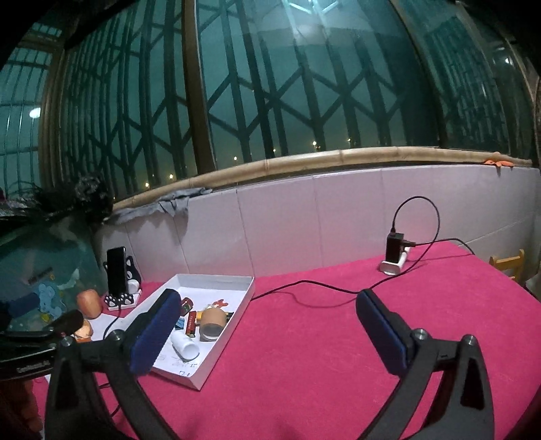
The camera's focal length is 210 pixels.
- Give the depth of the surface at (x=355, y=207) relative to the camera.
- Roughly 20 in.
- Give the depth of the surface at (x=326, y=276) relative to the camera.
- Roughly 20 in.
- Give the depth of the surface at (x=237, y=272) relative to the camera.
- Roughly 23 in.
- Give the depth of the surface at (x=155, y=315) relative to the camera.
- Roughly 3 in.
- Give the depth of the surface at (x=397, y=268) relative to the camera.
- Roughly 17 in.
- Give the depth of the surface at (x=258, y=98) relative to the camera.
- Roughly 26 in.
